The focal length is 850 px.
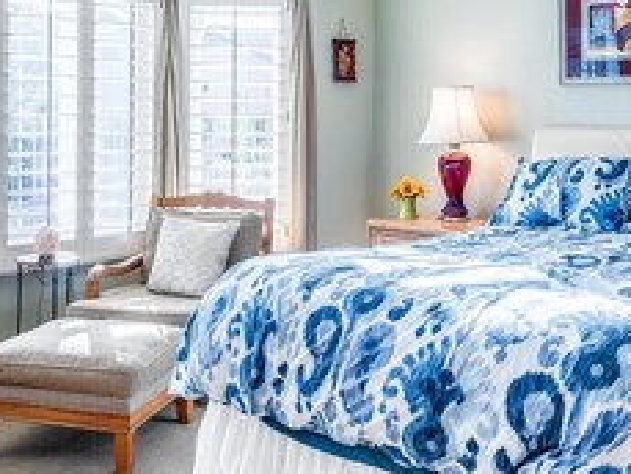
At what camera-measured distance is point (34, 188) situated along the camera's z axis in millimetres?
4641

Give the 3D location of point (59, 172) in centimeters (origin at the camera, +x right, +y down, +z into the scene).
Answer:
(-138, -37, 473)

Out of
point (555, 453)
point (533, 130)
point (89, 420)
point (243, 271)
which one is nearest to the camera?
point (555, 453)

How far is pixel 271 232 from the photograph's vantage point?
4.80m

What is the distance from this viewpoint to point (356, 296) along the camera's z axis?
250 cm

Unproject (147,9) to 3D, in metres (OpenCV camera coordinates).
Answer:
(-0.99, -1.35, 4.97)

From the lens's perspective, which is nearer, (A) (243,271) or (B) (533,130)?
(A) (243,271)

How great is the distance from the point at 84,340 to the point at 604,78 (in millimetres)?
2861

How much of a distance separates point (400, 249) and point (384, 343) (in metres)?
0.84

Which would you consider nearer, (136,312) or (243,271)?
(243,271)

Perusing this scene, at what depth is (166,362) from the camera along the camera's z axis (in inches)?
146

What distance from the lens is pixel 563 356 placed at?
199cm

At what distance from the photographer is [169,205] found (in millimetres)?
4747

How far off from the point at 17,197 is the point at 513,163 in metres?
2.73

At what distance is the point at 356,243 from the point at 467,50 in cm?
146

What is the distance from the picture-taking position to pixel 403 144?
216 inches

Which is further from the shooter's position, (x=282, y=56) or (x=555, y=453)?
(x=282, y=56)

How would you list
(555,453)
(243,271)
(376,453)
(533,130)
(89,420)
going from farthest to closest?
(533,130), (89,420), (243,271), (376,453), (555,453)

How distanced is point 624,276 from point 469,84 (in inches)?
103

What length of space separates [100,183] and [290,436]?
8.57ft

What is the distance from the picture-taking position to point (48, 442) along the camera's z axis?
12.6 ft

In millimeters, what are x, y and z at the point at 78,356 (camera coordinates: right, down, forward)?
(-913, 449, 3480)

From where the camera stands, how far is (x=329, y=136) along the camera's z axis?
5353 millimetres
